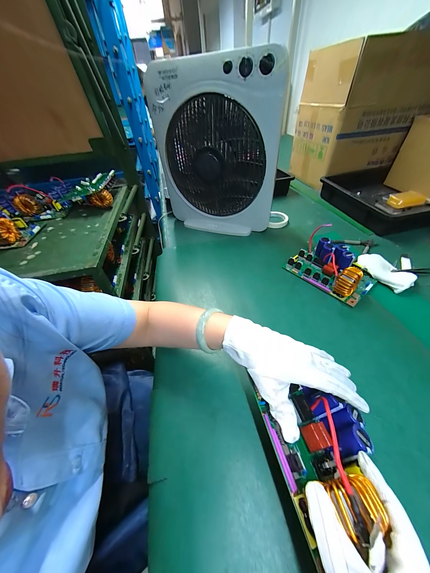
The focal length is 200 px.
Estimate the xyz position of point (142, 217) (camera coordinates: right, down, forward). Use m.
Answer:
(-0.323, -0.306, 0.885)

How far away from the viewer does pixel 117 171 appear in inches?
29.07

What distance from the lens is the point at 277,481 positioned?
26.4cm

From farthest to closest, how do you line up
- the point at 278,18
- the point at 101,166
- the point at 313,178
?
the point at 278,18, the point at 313,178, the point at 101,166

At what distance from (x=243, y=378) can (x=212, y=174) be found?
55.9 centimetres

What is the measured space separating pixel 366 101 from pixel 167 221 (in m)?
0.909

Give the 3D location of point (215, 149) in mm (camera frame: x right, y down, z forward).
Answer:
(0, -366, 530)

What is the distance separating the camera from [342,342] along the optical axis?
0.401 m

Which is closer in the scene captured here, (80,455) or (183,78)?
(80,455)

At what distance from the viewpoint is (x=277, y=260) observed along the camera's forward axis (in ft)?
1.988

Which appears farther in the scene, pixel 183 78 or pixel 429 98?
pixel 429 98

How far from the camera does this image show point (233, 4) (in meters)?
1.198

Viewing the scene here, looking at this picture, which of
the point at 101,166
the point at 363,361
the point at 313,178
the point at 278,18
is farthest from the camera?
the point at 278,18

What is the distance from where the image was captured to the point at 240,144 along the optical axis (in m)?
0.534

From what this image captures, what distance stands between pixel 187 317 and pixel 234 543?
0.898ft

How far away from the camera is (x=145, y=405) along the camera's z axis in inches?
16.34

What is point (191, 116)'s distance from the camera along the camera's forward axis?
0.537m

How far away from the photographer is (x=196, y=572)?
0.224 m

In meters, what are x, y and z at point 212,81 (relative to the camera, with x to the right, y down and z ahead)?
(-0.007, -0.473, 0.459)

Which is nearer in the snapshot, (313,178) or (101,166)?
(101,166)

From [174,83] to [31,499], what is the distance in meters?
0.757

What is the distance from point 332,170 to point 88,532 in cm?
120.8

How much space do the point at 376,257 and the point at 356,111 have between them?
57.3 centimetres
